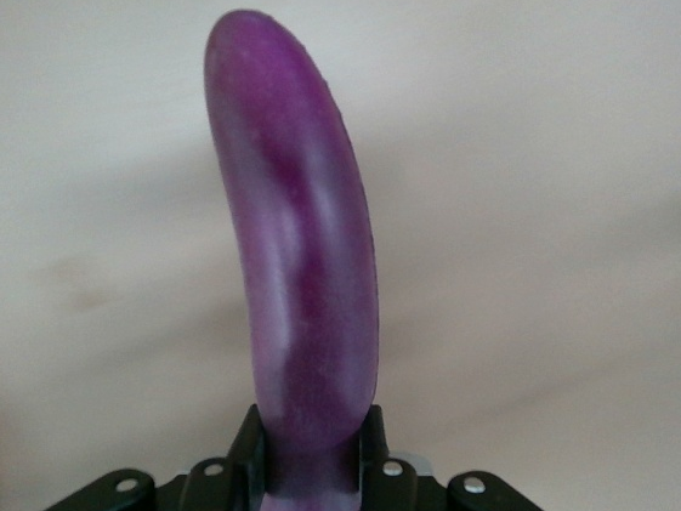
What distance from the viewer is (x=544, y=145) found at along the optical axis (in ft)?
0.830

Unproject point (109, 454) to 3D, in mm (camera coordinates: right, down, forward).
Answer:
(-131, 113, 267)

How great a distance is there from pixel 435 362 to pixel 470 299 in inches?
1.71

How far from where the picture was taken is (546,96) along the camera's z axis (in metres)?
0.246

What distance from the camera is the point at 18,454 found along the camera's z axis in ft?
0.850

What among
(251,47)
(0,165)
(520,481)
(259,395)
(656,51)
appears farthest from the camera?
(520,481)

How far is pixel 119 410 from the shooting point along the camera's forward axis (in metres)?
0.261

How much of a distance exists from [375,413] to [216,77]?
0.111 m

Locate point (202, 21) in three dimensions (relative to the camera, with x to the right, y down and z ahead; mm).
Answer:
(-64, -108, 216)

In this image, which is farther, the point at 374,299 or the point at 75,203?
the point at 75,203

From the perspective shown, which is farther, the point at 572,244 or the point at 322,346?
the point at 572,244

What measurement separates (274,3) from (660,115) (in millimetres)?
216

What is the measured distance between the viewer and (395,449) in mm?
292

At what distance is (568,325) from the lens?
286mm

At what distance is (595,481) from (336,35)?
332 mm

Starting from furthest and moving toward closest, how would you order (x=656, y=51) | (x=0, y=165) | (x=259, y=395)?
(x=656, y=51), (x=0, y=165), (x=259, y=395)

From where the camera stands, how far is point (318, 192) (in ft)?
0.404

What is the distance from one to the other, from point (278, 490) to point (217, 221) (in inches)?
5.45

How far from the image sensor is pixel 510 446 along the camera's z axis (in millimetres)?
304

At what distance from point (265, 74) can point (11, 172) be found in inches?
6.76

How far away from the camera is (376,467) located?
118 millimetres

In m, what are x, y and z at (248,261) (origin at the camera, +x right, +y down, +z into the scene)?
(-0.027, 0.002, 0.138)

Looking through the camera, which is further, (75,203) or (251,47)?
(75,203)
